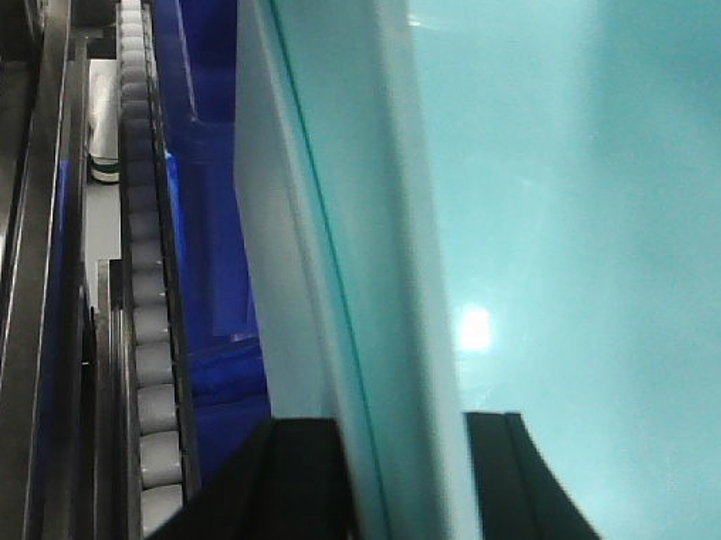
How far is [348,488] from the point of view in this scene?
0.316 ft

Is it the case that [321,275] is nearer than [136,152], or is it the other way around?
[321,275]

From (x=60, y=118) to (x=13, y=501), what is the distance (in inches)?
14.12

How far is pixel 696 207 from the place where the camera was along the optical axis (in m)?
0.218

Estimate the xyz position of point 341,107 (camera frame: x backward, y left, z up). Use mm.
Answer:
(-97, 3, 23)

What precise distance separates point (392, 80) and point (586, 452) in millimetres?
173

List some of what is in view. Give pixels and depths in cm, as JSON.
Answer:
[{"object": "pale sky-blue bin", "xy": [623, 231], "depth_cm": 21.8}]

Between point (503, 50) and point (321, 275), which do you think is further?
point (503, 50)

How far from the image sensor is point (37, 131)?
0.574 metres

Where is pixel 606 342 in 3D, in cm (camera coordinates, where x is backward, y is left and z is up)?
(-21.8, -7.7, -2.3)

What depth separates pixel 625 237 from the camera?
218 millimetres

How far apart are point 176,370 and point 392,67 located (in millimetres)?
392

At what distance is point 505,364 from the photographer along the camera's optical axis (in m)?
0.222

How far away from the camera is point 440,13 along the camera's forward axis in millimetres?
211

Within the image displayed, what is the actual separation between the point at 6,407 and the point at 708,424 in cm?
34.1

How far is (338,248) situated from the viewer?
10.2 centimetres

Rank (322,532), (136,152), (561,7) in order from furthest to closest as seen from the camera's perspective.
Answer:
(136,152), (561,7), (322,532)

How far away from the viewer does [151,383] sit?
0.438m
